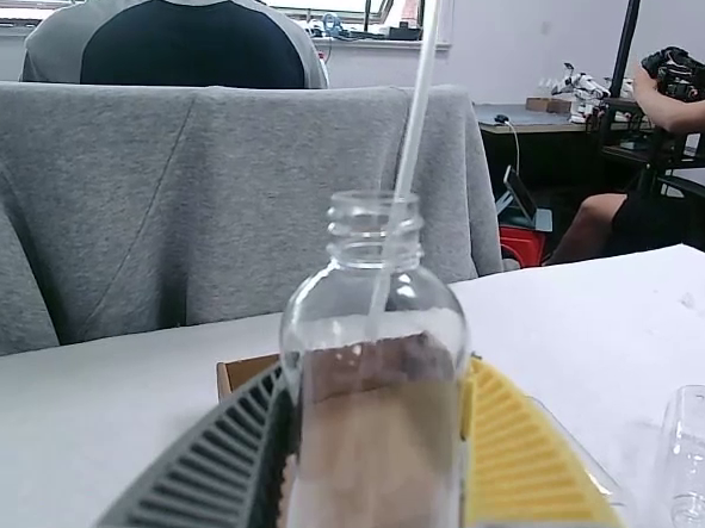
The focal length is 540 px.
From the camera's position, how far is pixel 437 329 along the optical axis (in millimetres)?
109

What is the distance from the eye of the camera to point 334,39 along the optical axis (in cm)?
217.1

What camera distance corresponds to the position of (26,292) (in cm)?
47.3

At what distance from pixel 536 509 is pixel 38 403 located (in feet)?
1.427

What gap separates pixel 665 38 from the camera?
101.56 inches

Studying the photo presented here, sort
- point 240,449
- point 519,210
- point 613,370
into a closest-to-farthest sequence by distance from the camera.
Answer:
point 240,449 → point 613,370 → point 519,210

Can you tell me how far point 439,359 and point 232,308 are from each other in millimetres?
449

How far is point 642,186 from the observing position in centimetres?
156.3

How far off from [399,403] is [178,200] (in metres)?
0.423

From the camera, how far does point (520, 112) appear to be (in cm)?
215.8

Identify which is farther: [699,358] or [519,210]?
[519,210]

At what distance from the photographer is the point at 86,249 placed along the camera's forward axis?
482mm

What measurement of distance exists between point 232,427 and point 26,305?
45.8 centimetres

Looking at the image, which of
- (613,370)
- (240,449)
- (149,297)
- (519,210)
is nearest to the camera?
(240,449)

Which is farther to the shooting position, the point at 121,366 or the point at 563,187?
the point at 563,187

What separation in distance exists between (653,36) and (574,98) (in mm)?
941

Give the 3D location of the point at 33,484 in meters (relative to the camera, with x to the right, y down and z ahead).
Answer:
(-0.199, 0.138, 0.341)

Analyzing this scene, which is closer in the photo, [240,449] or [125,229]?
[240,449]

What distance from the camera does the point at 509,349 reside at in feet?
1.496

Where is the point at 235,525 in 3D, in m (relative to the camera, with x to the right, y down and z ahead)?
(-0.017, 0.039, 0.081)

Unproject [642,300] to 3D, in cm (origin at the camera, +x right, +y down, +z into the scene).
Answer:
(28.7, 3.7, 53.0)

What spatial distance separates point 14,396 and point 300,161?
0.993 feet

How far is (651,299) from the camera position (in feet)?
1.733
